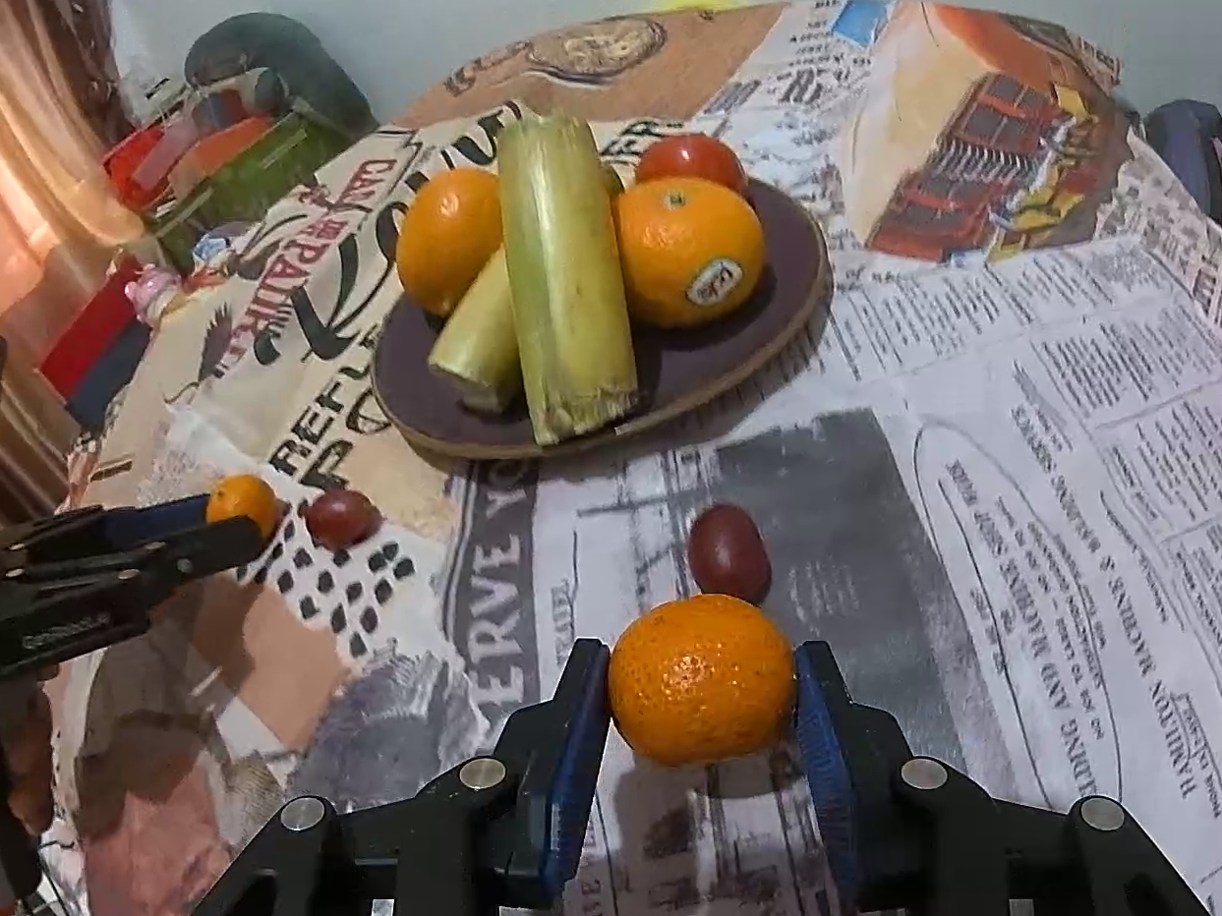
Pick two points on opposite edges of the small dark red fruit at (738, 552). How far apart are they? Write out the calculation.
Real size ≈ 2.1 cm
Endpoints: (688, 541), (768, 559)
Apparent size = √((768 - 688)² + (559 - 541)²) = 82 px
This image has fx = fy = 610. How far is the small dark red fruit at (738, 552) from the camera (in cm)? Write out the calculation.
Distance from the camera = focal length · real size / apparent size = 610 · 2.1 / 82 = 15.6 cm
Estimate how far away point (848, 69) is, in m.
0.345
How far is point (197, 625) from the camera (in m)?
0.185
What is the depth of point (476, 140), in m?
0.363
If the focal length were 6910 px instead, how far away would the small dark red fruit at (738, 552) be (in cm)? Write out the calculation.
Distance from the camera = focal length · real size / apparent size = 6910 · 2.1 / 82 = 177.0 cm
